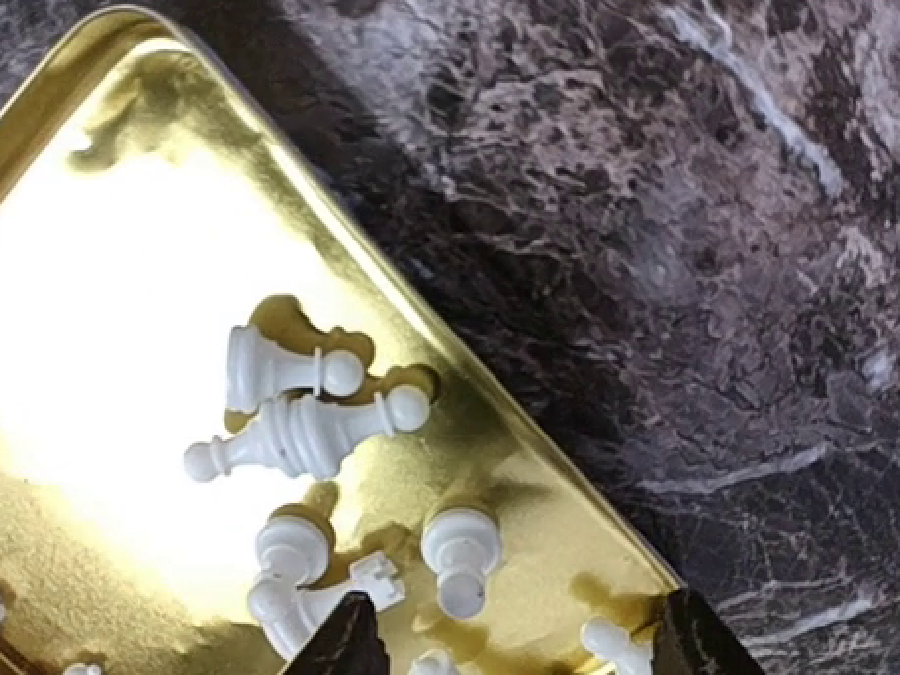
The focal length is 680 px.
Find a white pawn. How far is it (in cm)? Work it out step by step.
Position in the image: (305, 436)
Endpoints: (303, 396), (311, 473)
Apparent size = sqrt((311 - 303)^2 + (473 - 396)^2) = 77 px
Physical size ≈ 1.3 cm
Distance = focal length * physical size / apparent size = 680 * 1.3 / 77 = 11.5 cm
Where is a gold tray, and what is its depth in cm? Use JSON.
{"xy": [129, 208], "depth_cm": 11.1}
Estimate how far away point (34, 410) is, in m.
0.12
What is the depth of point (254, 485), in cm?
12.5
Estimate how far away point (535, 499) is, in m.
0.13
